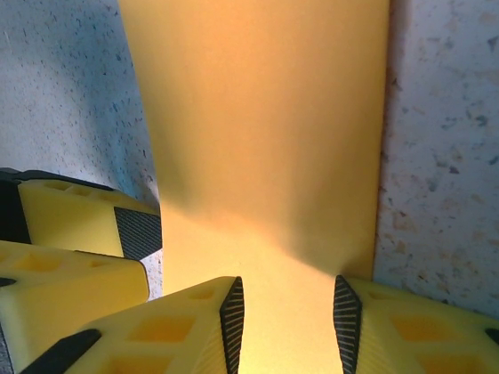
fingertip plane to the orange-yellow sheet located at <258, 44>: 2.4 cm
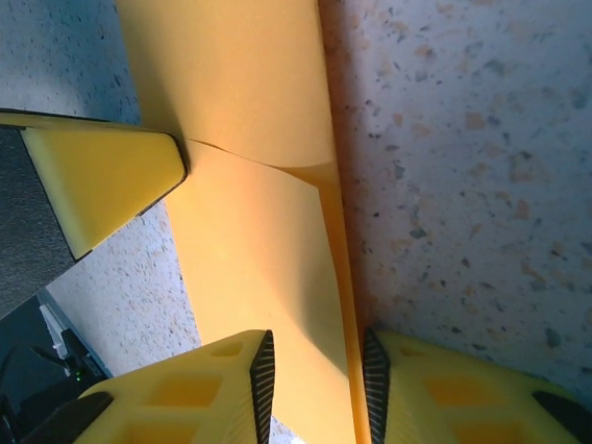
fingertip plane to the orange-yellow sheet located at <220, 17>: 3.4 cm
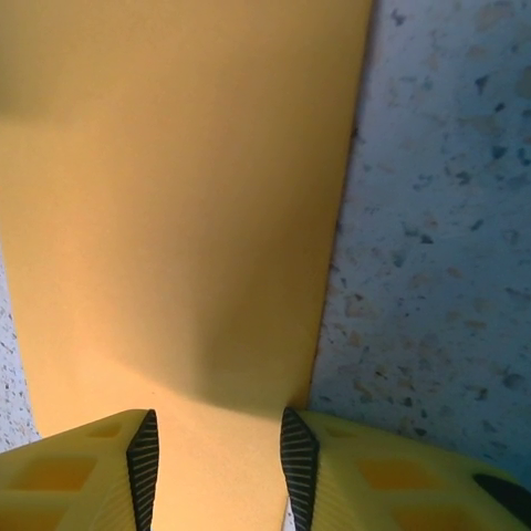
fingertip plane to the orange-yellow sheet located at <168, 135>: 2.2 cm
